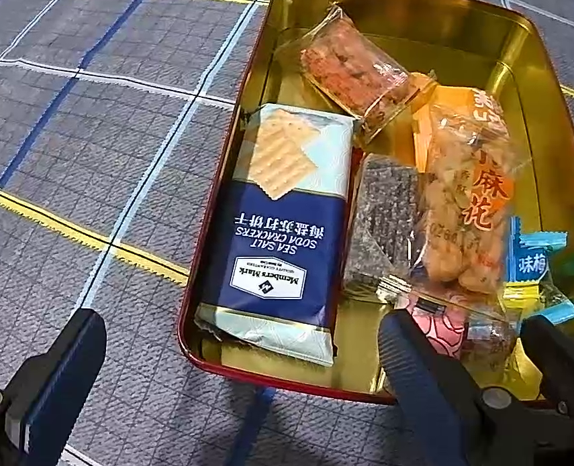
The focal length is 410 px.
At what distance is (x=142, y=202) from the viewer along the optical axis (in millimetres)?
220

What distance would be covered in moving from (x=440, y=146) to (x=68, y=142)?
222 millimetres

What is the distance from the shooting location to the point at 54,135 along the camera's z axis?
0.24 metres

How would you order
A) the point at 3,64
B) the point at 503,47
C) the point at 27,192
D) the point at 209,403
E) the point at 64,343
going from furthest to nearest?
the point at 3,64 > the point at 503,47 > the point at 27,192 > the point at 209,403 > the point at 64,343

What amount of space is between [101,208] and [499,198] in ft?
0.68

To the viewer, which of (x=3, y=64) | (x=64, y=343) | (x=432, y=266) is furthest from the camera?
(x=3, y=64)

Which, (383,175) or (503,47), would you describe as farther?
(503,47)

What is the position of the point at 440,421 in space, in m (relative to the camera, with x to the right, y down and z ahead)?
(0.033, 0.040, 0.077)

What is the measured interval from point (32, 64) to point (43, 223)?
0.524 ft

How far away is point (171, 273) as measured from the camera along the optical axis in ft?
0.67

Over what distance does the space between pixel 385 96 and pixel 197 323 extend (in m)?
0.15

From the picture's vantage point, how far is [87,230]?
21.5 centimetres

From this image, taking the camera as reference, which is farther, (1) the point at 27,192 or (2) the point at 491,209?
(1) the point at 27,192

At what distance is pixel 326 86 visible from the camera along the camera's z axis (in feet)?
0.75

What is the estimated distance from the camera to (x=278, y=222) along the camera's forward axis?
0.18 m

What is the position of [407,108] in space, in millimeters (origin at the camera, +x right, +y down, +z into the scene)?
(72, -71, 227)

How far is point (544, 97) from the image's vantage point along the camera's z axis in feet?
0.69

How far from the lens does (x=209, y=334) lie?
16.8 cm

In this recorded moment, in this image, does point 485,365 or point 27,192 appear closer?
point 485,365

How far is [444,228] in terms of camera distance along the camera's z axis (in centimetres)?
16.0

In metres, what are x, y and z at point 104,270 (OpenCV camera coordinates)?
(-0.097, 0.021, 0.205)

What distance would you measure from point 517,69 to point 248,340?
254 millimetres

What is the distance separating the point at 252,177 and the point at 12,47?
0.29 m
